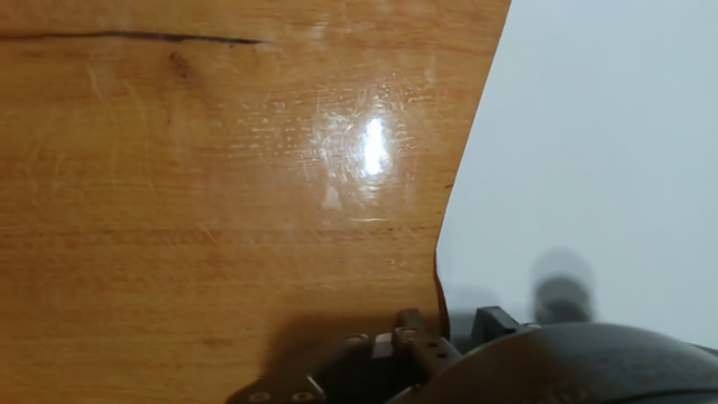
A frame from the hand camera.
Question: How much distance lies between the surface at x=635, y=287 and the surface at x=429, y=173, point to point?
Answer: Around 4.1 in

Question: How much distance lies between the surface at x=481, y=95 and the surface at x=359, y=48, point to point?
Answer: Around 2.3 in

Question: How much distance lies between the surface at x=76, y=245 and the surface at x=182, y=237, point to point?
Answer: Around 1.7 in

Question: Give the depth of the surface at x=623, y=99 relative to the camera.
Answer: Around 9.0 in

